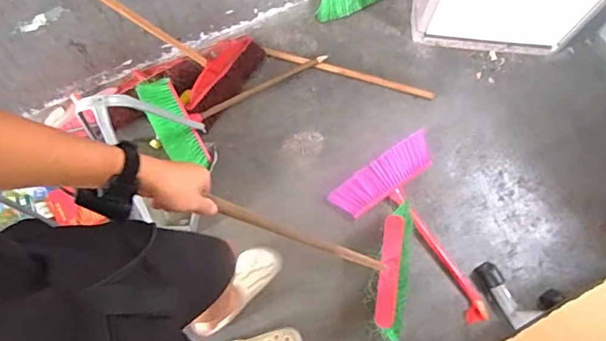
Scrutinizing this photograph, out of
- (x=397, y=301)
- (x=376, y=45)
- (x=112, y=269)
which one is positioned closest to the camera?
(x=112, y=269)

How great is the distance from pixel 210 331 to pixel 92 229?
816 mm

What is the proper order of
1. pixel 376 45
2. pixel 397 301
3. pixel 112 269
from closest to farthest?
pixel 112 269 → pixel 397 301 → pixel 376 45

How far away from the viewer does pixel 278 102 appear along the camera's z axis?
1.573 metres

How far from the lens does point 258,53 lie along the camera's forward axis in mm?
1527

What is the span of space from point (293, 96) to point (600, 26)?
1061mm

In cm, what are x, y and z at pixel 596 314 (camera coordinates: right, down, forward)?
(42.7, 20.8, 72.0)

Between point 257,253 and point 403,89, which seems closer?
point 257,253

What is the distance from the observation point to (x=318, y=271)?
1.463 m

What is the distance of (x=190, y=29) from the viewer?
1.526 meters

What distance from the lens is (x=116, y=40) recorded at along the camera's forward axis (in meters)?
1.399

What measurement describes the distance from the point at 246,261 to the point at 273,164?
0.336m

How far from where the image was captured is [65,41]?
1.334m

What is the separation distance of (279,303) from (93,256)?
37.84 inches

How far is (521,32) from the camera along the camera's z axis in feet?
5.057

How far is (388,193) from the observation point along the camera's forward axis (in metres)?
1.456

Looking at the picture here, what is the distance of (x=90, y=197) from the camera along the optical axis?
573 mm

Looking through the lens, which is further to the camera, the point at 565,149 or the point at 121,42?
the point at 565,149

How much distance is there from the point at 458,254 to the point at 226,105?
33.96 inches

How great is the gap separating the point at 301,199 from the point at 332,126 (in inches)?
10.22

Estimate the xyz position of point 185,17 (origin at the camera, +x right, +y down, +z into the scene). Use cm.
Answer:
(-36.4, -47.4, 145.2)

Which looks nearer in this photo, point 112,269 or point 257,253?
point 112,269

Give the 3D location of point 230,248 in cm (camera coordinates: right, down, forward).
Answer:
(-14.1, 15.0, 93.8)
